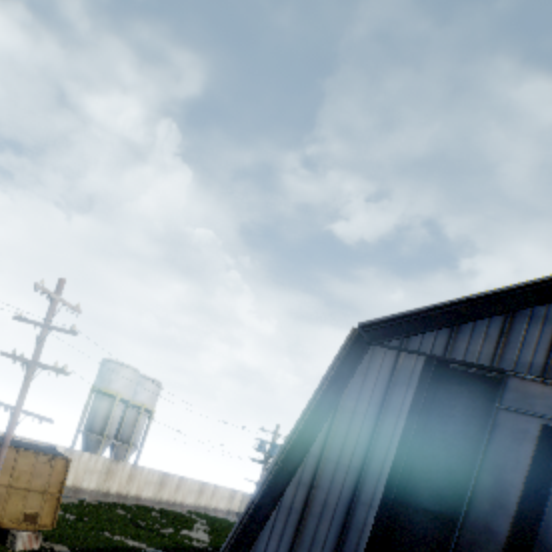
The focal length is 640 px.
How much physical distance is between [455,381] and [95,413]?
47567 mm

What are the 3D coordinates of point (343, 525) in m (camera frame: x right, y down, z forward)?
(2.03, 7.62, 18.98)

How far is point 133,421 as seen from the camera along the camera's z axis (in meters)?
65.8

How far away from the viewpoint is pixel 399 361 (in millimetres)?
20576

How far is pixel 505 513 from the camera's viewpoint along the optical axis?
18071 millimetres

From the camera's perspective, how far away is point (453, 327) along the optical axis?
67.6 feet

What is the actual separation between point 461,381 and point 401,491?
375 centimetres

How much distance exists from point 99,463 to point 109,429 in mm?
12697

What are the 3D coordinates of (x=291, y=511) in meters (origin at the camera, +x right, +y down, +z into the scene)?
(0.50, 7.45, 19.48)

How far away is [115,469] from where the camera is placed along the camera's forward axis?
50.6m

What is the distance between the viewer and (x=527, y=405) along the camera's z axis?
1910 centimetres

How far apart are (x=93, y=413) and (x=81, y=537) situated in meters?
32.3

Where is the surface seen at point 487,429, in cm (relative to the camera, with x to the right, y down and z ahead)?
(601, 468, 1968)

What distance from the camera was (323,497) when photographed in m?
19.4

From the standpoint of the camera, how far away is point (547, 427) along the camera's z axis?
19.3 m

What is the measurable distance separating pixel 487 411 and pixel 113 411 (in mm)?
47014

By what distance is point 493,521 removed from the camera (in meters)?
18.1
